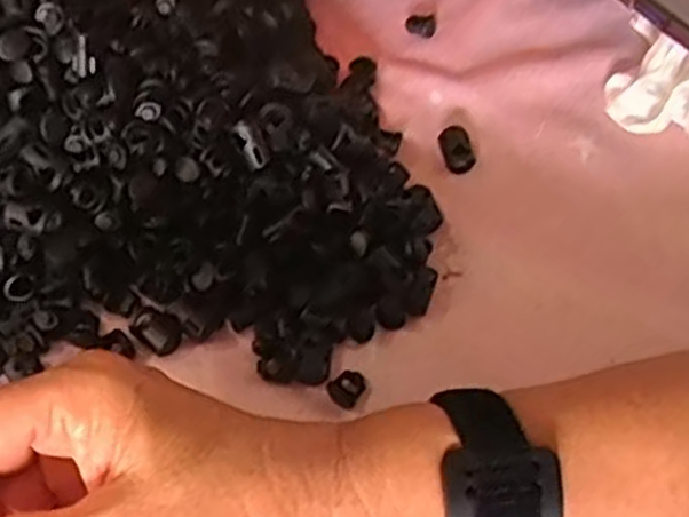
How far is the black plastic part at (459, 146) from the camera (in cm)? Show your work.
Endpoints: (449, 125), (466, 173)
True span ≈ 2.3 cm
Span in pixels = √((466 - 449)² + (173 - 125)²) = 51 px
Focal length ≈ 870 px
Distance from the camera = focal length · true span / span in pixels = 870 · 2.3 / 51 = 39.2 cm
